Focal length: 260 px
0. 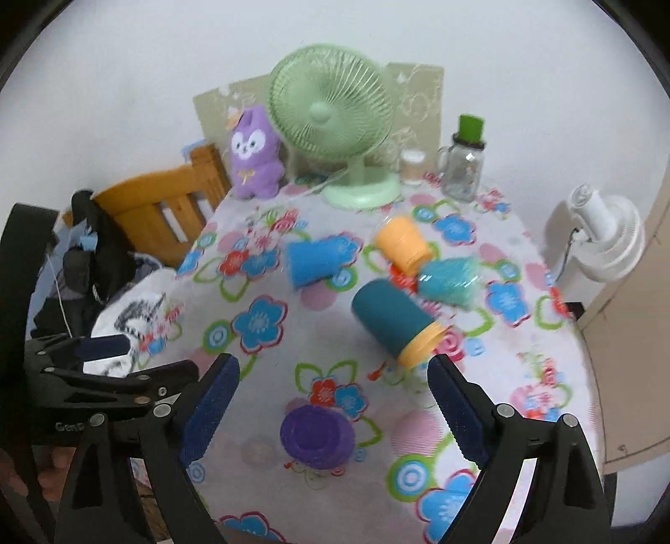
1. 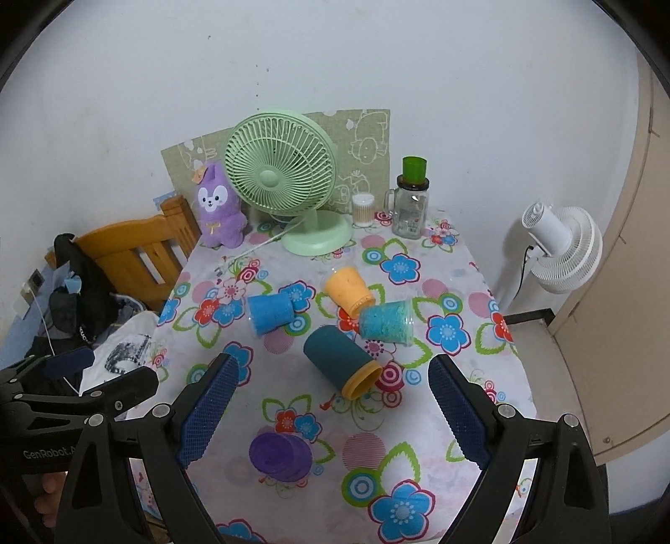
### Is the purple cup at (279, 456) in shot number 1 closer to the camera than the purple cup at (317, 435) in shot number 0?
no

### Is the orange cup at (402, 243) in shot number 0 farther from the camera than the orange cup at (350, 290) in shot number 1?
no

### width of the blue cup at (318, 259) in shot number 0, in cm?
7.7 centimetres

